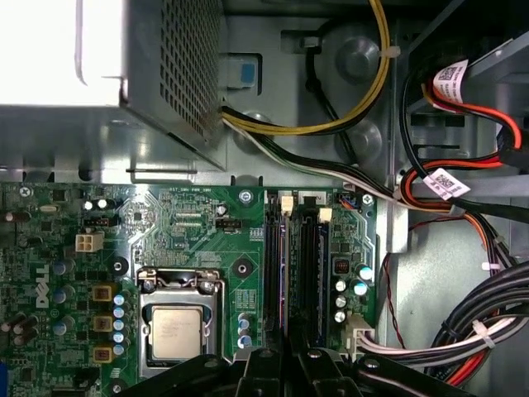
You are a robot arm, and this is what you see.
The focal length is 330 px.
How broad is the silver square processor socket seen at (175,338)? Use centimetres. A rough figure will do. 3 cm
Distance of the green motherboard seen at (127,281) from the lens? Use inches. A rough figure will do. 8 in
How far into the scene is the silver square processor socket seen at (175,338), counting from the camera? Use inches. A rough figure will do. 8 in
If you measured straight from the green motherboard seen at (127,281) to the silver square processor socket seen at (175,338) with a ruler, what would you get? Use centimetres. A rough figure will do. 4 cm
